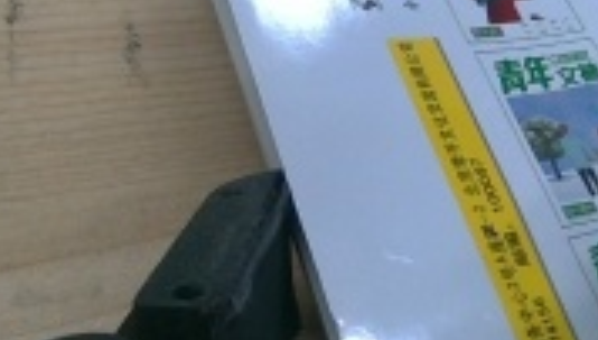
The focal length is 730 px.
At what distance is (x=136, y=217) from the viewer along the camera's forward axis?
12.5cm

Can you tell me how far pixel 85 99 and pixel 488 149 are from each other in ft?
0.240

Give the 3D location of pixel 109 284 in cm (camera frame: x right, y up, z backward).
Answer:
(-2.9, -1.8, -11.9)

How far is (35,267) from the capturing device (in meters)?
0.120

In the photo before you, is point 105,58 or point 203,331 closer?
point 203,331

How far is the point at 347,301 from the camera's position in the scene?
0.295 ft

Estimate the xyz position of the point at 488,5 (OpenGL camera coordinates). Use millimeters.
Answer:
(35, 30, -131)

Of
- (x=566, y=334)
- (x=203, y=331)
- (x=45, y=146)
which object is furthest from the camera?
(x=45, y=146)

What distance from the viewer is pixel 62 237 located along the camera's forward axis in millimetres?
123

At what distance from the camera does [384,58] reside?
0.377ft

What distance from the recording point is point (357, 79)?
110mm

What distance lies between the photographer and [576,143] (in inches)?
4.44

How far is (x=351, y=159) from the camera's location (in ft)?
0.330

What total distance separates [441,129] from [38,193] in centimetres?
6.7

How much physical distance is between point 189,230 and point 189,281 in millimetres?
12

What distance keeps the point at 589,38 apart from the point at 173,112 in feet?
0.255

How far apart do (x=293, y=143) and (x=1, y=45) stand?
7.2cm

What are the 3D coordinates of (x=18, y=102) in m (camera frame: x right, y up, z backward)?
(-0.049, 0.012, -0.137)

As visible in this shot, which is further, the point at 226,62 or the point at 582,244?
the point at 226,62

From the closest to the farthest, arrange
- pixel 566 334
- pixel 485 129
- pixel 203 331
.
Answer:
pixel 203 331, pixel 566 334, pixel 485 129

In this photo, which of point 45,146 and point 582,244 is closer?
point 582,244

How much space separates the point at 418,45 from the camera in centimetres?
11.9

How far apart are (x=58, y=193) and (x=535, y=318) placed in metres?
0.080
